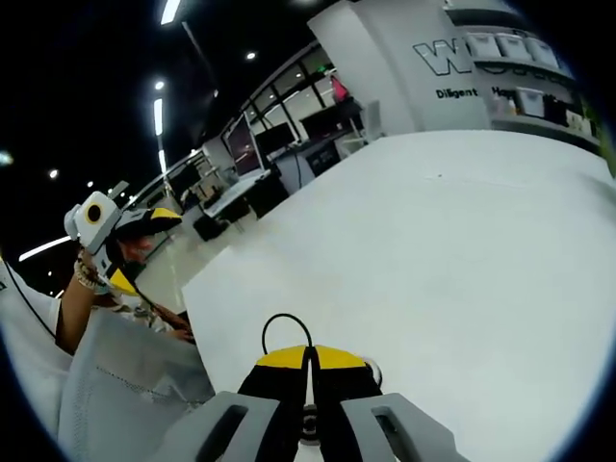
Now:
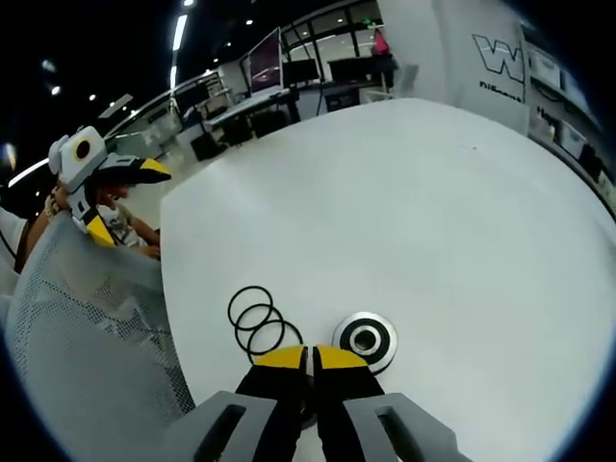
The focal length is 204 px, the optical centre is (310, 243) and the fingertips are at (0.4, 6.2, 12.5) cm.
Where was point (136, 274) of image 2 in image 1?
[169, 354]
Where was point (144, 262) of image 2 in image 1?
[180, 346]
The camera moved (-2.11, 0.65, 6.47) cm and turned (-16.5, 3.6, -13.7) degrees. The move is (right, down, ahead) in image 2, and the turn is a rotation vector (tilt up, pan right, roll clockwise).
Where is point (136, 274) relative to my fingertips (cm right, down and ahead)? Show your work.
In image 1: (169, 354)
Lens distortion: too large to triangulate
Estimated depth ≈ 19.7 cm
Right of the camera ≈ -23.5 cm
Down from the camera ≈ 4.2 cm
From the fingertips = (right, down, depth) − fingertips = (-23.5, 4.2, 19.7) − (0.4, 6.2, 12.5) = (-23.9, -2.0, 7.2) cm
Between the fingers? no
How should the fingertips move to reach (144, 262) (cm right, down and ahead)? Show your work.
In image 1: (180, 346)
Lens distortion: too large to triangulate
Estimated depth ≈ 22.5 cm
Right of the camera ≈ -24.3 cm
Down from the camera ≈ 2.8 cm
From the fingertips = (right, down, depth) − fingertips = (-24.3, 2.8, 22.5) − (0.4, 6.2, 12.5) = (-24.7, -3.4, 10.0) cm
Between the fingers? no
